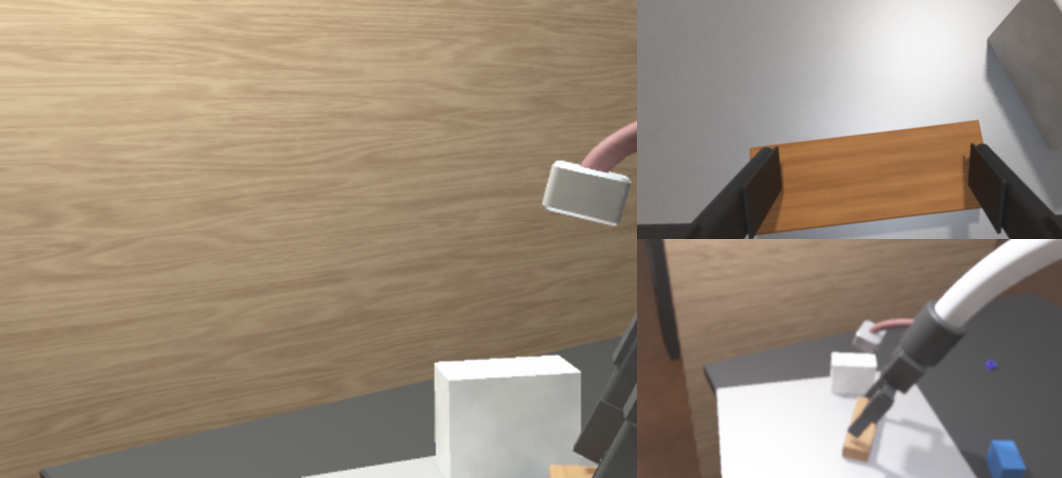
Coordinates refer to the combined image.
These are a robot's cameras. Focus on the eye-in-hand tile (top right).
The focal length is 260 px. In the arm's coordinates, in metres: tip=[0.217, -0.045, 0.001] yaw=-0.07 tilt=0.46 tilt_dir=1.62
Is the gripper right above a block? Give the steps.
Block: at (873, 177)
Where the gripper would land: (876, 164)
Offset right in the image: about -0.002 m
Offset up in the image: about -0.006 m
Image right, in the arm's axes = (cos(yaw), sin(yaw)) = (cos(-0.07), sin(-0.07)) = (0.998, -0.070)
Image up, in the arm's axes = (-sin(yaw), cos(yaw)) = (0.070, 0.998)
Move = offset right * image right + offset up * image up = -0.002 * (0.998, -0.070) + (-0.006) * (0.070, 0.998) = (-0.002, -0.006) m
Target = tip + move = (0.217, -0.045) + (-0.002, -0.006) = (0.215, -0.051) m
Length of the move = sqrt((-0.002)^2 + (-0.006)^2) = 0.006 m
Lined up (within 0.02 m)? 0.006 < 0.02, so yes
